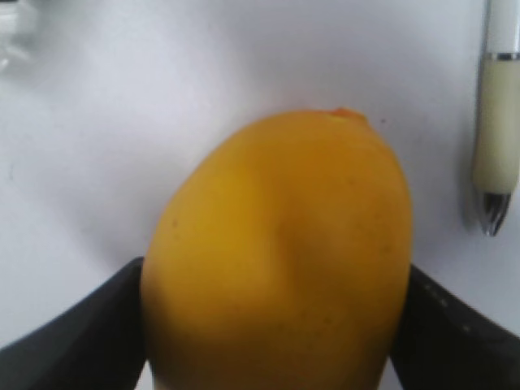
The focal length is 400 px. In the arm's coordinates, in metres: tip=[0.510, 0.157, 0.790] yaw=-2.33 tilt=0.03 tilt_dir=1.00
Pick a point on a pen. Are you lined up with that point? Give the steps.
Pen: pixel (498, 138)
Spot straight below the gripper: (270, 262)
Gap right in the picture ≈ 0.063 m
Gap up in the picture ≈ 0.046 m
Picture right, in the arm's axes = (cos(yaw), sin(yaw)) = (cos(-2.33), sin(-2.33)) = (-0.688, -0.725)
Picture up, in the arm's axes = (-sin(yaw), cos(yaw)) = (0.725, -0.688)
Move = gap right × picture right + gap up × picture up = 0.063 × (-0.688, -0.725) + 0.046 × (0.725, -0.688) = (-0.010, -0.077) m
Target = tip + move = (0.510, 0.157) + (-0.010, -0.077) = (0.500, 0.080) m
Distance to move = √((-0.010)² + (-0.077)²) = 0.078 m
Lined up (within 0.02 m)? 0.078 ≥ 0.02, so no
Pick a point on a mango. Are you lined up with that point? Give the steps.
Mango: pixel (277, 251)
Spot straight below the gripper: (270, 262)
Gap right in the picture ≈ 0.001 m
Gap up in the picture ≈ 0.034 m
Picture right, in the arm's axes = (cos(yaw), sin(yaw)) = (cos(-2.33), sin(-2.33)) = (-0.688, -0.725)
Picture up, in the arm's axes = (-sin(yaw), cos(yaw)) = (0.725, -0.688)
Move = gap right × picture right + gap up × picture up = 0.001 × (-0.688, -0.725) + 0.034 × (0.725, -0.688) = (0.024, -0.024) m
Target = tip + move = (0.510, 0.157) + (0.024, -0.024) = (0.534, 0.133) m
Distance to move = √(0.024² + (-0.024)²) = 0.034 m
Lined up (within 0.02 m)? 0.034 ≥ 0.02, so no
